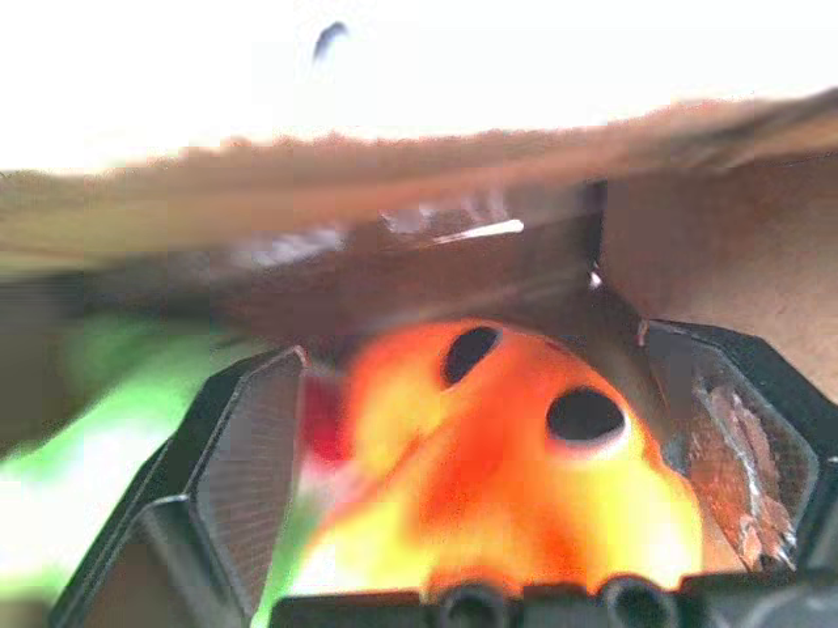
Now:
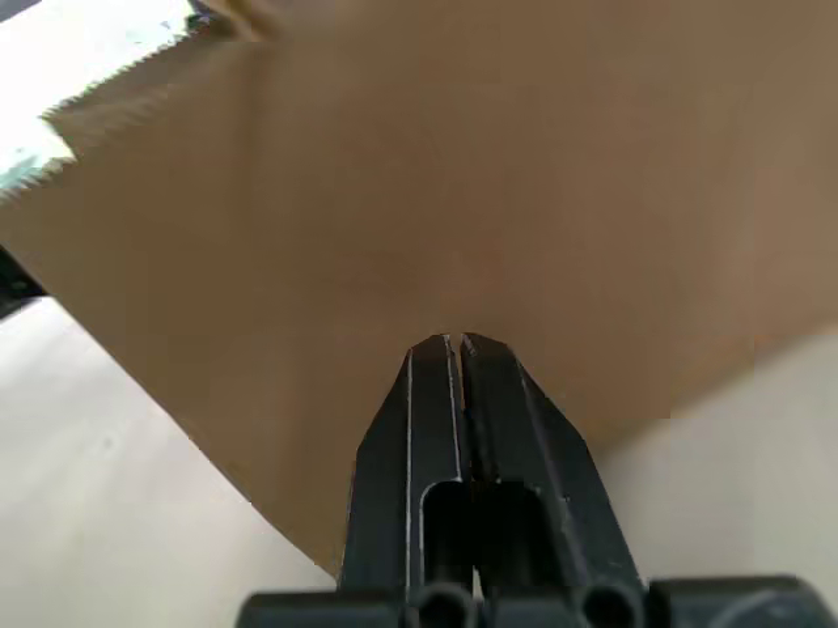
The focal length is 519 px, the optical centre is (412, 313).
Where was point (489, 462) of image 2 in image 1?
on the gripper
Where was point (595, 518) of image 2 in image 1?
on the gripper
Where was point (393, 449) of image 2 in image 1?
on the gripper
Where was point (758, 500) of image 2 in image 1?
out of view
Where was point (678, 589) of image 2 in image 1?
on the gripper
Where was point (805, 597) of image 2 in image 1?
on the gripper
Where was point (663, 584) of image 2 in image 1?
on the gripper
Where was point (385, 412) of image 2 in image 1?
on the gripper
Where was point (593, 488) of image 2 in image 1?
on the gripper
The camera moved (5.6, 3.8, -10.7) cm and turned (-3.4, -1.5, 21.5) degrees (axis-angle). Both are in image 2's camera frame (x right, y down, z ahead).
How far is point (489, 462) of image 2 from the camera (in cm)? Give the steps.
Same point in image 1: it moves with the camera, so can't triangulate
Estimated depth ≈ 6.4 cm
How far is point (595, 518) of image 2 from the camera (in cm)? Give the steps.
Same point in image 1: it moves with the camera, so can't triangulate
Estimated depth ≈ 5.9 cm
